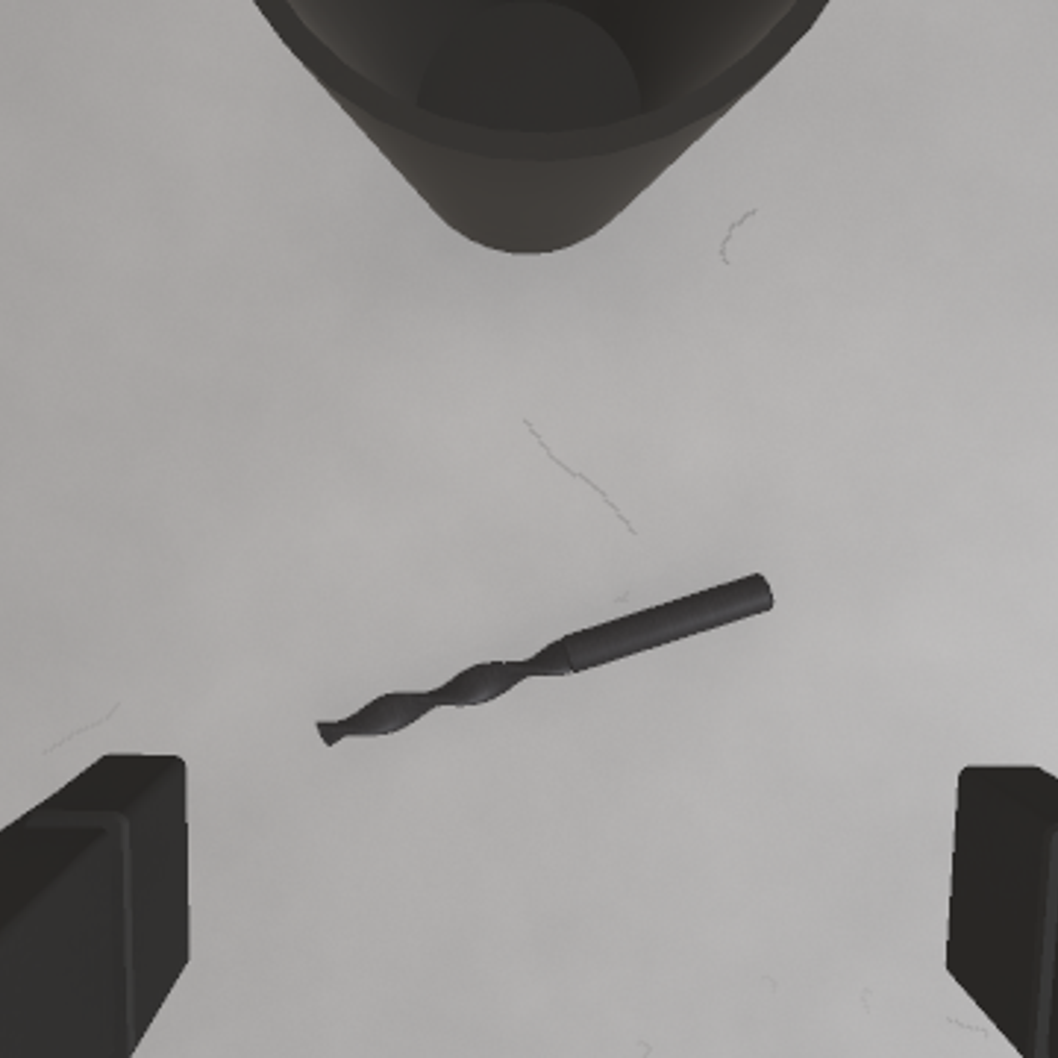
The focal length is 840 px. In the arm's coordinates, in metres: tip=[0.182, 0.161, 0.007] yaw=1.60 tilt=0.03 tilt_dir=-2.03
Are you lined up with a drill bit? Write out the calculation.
Drill bit: at (565, 656)
Spot straight below the gripper: (544, 682)
Gap right in the image ≈ 0.003 m
Gap up in the image ≈ 0.008 m
Image right, in the arm's axes = (cos(yaw), sin(yaw)) = (cos(1.60), sin(1.60)) = (-0.029, 1.000)
Image up, in the arm's axes = (-sin(yaw), cos(yaw)) = (-1.000, -0.029)
Move = gap right × image right + gap up × image up = 0.003 × (-0.029, 1.000) + 0.008 × (-1.000, -0.029) = (-0.008, 0.003) m
Target = tip + move = (0.182, 0.161) + (-0.008, 0.003) = (0.174, 0.164) m
Length of the move = √((-0.008)² + 0.003²) = 0.009 m
Lined up (within 0.02 m)? 0.009 < 0.02, so yes
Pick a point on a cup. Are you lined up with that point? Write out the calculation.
Cup: at (536, 89)
Spot straight below the gripper: (544, 682)
Gap right in the image ≈ -0.004 m
Gap up in the image ≈ 0.123 m
Image right, in the arm's axes = (cos(yaw), sin(yaw)) = (cos(1.60), sin(1.60)) = (-0.029, 1.000)
Image up, in the arm's axes = (-sin(yaw), cos(yaw)) = (-1.000, -0.029)
Move = gap right × image right + gap up × image up = -0.004 × (-0.029, 1.000) + 0.123 × (-1.000, -0.029) = (-0.123, -0.008) m
Target = tip + move = (0.182, 0.161) + (-0.123, -0.008) = (0.059, 0.153) m
Length of the move = √((-0.123)² + (-0.008)²) = 0.123 m
Lined up (within 0.02 m)? 0.123 ≥ 0.02, so no
